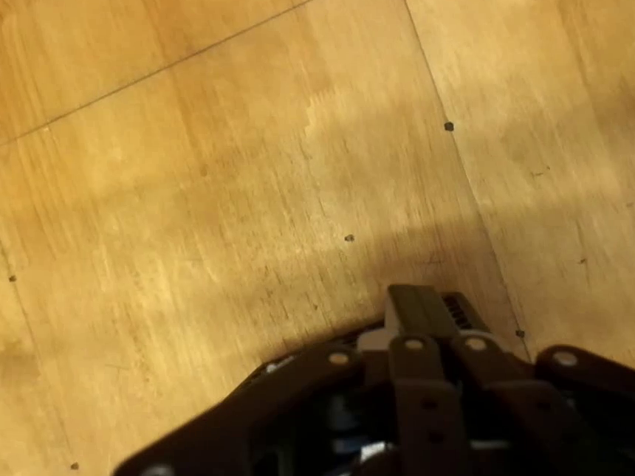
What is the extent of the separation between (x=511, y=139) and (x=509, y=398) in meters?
0.24

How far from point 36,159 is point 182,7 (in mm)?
141

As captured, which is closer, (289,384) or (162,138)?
(289,384)

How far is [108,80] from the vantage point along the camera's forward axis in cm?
35.5

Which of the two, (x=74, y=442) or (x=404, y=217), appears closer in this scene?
(x=404, y=217)

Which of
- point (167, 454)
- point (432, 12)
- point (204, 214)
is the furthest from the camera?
point (204, 214)

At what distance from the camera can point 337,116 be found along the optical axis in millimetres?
331

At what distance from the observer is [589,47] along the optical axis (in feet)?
1.00

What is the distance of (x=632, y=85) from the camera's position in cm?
30.3

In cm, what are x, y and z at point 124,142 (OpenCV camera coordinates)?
(-12.6, -6.3, 35.5)

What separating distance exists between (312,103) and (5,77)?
21.2 cm

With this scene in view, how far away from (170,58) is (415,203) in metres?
0.18

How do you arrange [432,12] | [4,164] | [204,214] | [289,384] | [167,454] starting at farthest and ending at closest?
[4,164] > [204,214] > [432,12] > [289,384] > [167,454]

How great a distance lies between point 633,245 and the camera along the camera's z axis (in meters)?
0.31

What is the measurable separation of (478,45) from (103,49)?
0.24 m

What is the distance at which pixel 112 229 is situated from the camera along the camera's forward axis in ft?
1.18

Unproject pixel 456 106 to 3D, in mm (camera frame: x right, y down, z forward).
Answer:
(81, -77, 319)

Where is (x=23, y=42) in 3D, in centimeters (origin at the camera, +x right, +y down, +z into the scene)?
(-19.6, -13.1, 36.4)

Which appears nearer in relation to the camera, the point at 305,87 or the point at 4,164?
the point at 305,87

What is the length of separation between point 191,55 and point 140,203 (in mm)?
100

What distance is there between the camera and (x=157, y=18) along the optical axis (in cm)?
34.8

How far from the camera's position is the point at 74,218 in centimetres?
36.3

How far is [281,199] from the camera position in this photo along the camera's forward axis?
0.34 metres
